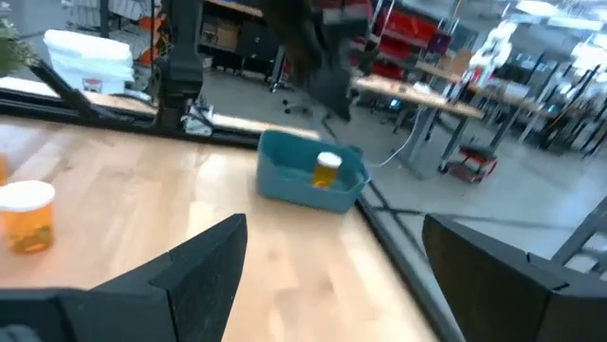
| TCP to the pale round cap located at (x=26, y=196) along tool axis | 17.9 cm |
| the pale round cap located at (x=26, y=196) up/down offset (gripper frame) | 7.3 cm down |
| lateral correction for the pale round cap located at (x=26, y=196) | Left |
